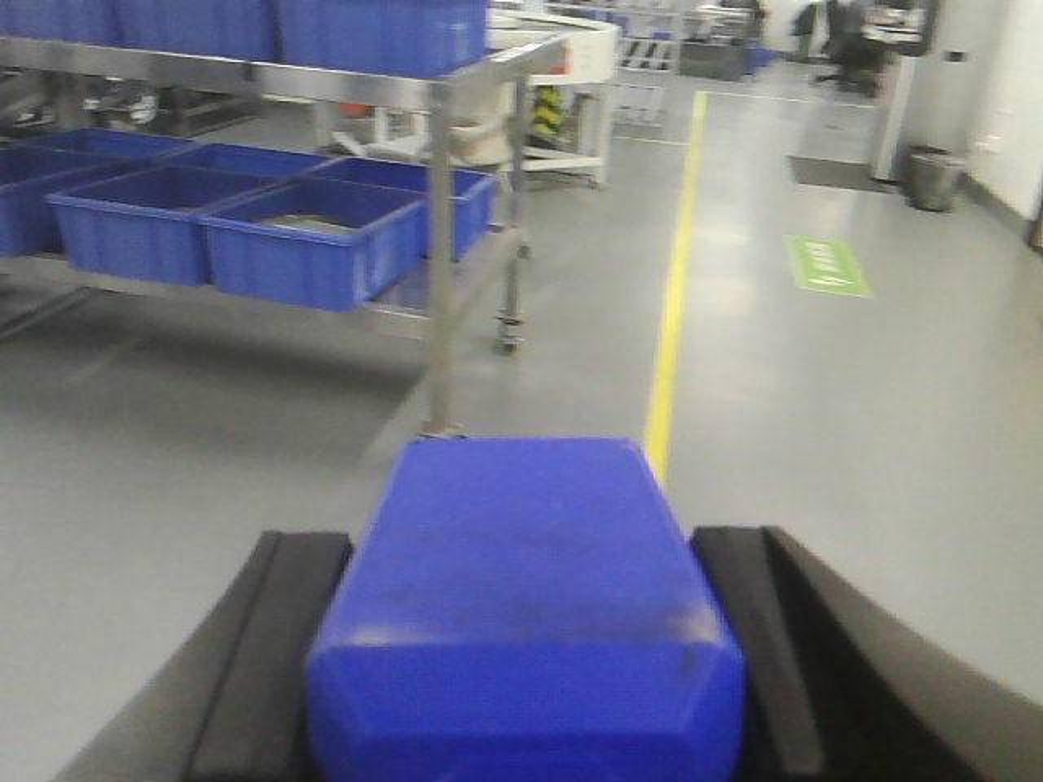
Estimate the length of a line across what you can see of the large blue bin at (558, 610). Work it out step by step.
Actual size ≈ 4.1 cm
Endpoints: (330, 610), (721, 610)
Apparent size = 721 - 330 = 391 px
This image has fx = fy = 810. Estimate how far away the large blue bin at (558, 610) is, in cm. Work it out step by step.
Distance = focal length * actual size / apparent size = 810 * 4.1 / 391 = 8.5 cm
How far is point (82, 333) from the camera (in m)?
2.392
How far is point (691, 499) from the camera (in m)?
1.805
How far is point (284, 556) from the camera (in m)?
0.102
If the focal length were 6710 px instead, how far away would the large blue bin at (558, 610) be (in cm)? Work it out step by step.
Distance = focal length * actual size / apparent size = 6710 * 4.1 / 391 = 70.4 cm
